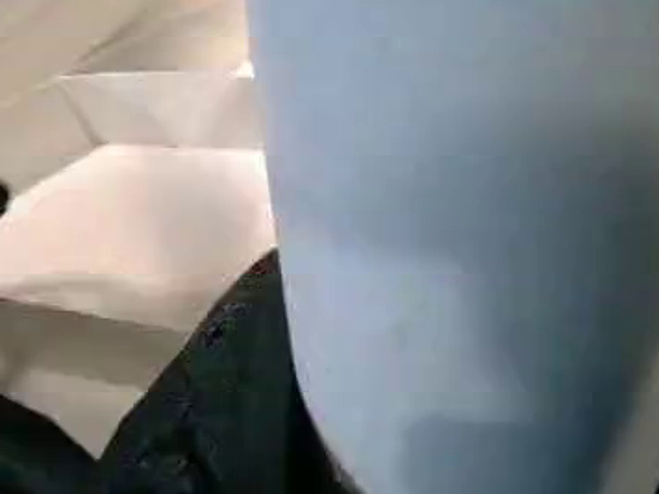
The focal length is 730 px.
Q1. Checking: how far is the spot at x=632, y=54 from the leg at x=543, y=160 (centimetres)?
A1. 0.9 centimetres

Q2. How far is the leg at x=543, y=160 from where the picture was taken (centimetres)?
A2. 5.1 centimetres

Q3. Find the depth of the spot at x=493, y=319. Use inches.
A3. 2.3 inches

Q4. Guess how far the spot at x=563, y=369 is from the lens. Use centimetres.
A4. 5.9 centimetres

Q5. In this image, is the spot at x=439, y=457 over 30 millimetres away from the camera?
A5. Yep

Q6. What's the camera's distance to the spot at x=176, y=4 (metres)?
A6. 0.492 metres

